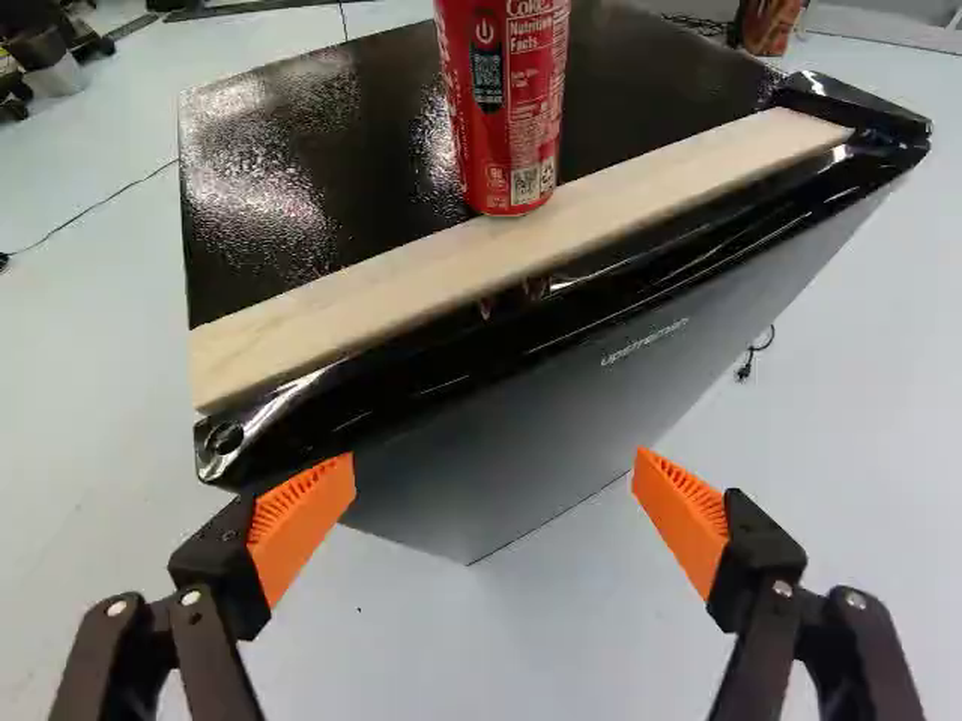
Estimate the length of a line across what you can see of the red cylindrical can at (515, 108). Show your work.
Physical size ≈ 5.3 cm
Opposite edges: (451, 108), (561, 108)
Size in the image = 561 − 451 = 110 px
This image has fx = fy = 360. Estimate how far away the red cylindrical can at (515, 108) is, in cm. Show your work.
Distance from the camera = focal length × physical size ÷ size in the image = 360 × 5.3 ÷ 110 = 17.3 cm
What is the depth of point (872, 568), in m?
0.798
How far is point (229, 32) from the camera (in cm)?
277.6
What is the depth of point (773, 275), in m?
0.269
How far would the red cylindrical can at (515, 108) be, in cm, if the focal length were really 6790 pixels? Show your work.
Distance from the camera = focal length × physical size ÷ size in the image = 6790 × 5.3 ÷ 110 = 327.2 cm
